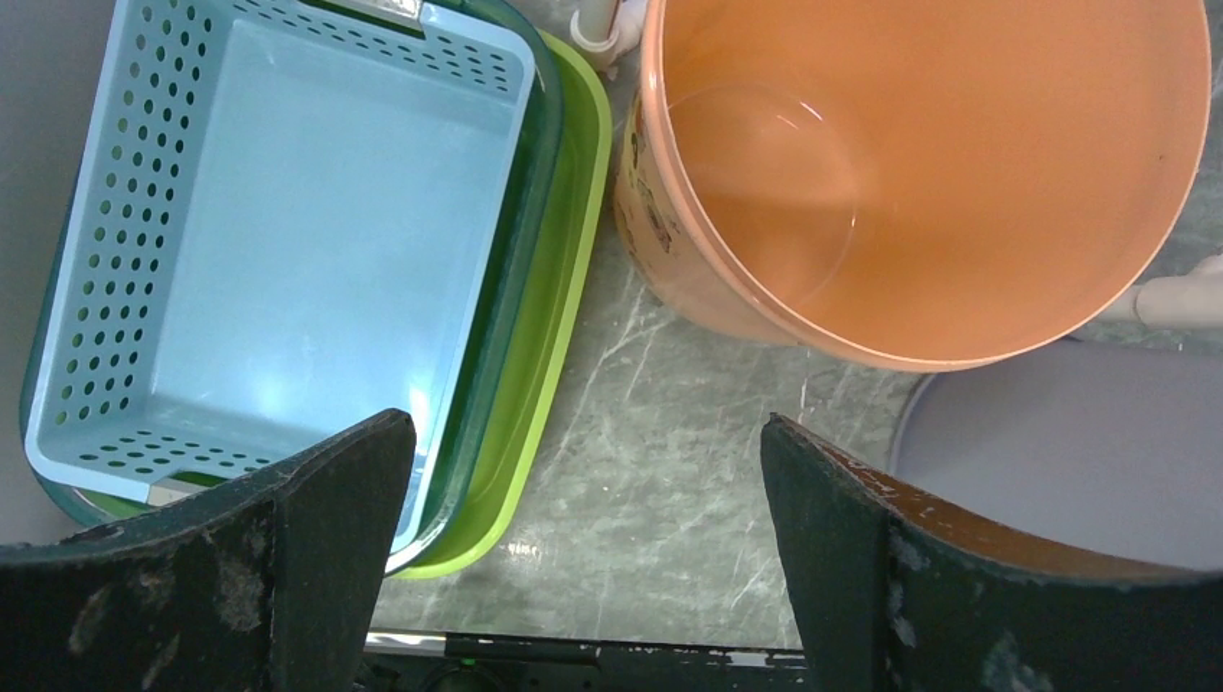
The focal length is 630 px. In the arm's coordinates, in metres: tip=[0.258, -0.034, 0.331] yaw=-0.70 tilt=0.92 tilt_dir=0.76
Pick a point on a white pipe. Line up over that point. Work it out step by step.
White pipe: at (609, 39)
Spot straight below the gripper: (544, 387)
Gap right in the picture ~ 0.041 m
Gap up in the picture ~ 0.237 m
Picture right, in the arm's axes = (cos(yaw), sin(yaw)) = (cos(-0.70), sin(-0.70)) = (0.765, -0.644)
Picture up, in the arm's axes = (-sin(yaw), cos(yaw)) = (0.644, 0.765)
Move = gap right * picture right + gap up * picture up = 0.041 * (0.765, -0.644) + 0.237 * (0.644, 0.765) = (0.184, 0.155) m
New position = tip + move = (0.258, -0.034) + (0.184, 0.155) = (0.442, 0.121) m
Distance to move = sqrt(0.184**2 + 0.155**2) = 0.241 m
Lined up to begin with (within 0.02 m)? 0.241 >= 0.02, so no
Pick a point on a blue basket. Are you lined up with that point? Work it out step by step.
Blue basket: at (303, 130)
Spot straight below the gripper: (544, 387)
Gap right in the picture ~ -0.158 m
Gap up in the picture ~ 0.164 m
Picture right, in the arm's axes = (cos(yaw), sin(yaw)) = (cos(-0.70), sin(-0.70)) = (0.765, -0.644)
Picture up, in the arm's axes = (-sin(yaw), cos(yaw)) = (0.644, 0.765)
Move = gap right * picture right + gap up * picture up = -0.158 * (0.765, -0.644) + 0.164 * (0.644, 0.765) = (-0.015, 0.227) m
New position = tip + move = (0.258, -0.034) + (-0.015, 0.227) = (0.243, 0.193) m
Distance to move = sqrt((-0.015)**2 + 0.227**2) = 0.227 m
Lined up (within 0.02 m)? 0.227 >= 0.02, so no
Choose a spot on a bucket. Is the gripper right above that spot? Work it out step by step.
Bucket: at (910, 165)
Spot straight below the gripper: (544, 387)
Gap right in the picture ~ 0.248 m
Gap up in the picture ~ 0.154 m
Picture right, in the arm's axes = (cos(yaw), sin(yaw)) = (cos(-0.70), sin(-0.70)) = (0.765, -0.644)
Picture up, in the arm's axes = (-sin(yaw), cos(yaw)) = (0.644, 0.765)
Move = gap right * picture right + gap up * picture up = 0.248 * (0.765, -0.644) + 0.154 * (0.644, 0.765) = (0.289, -0.042) m
New position = tip + move = (0.258, -0.034) + (0.289, -0.042) = (0.547, -0.076) m
Distance to move = sqrt(0.289**2 + (-0.042)**2) = 0.292 m
Lined up (within 0.02 m)? 0.292 >= 0.02, so no
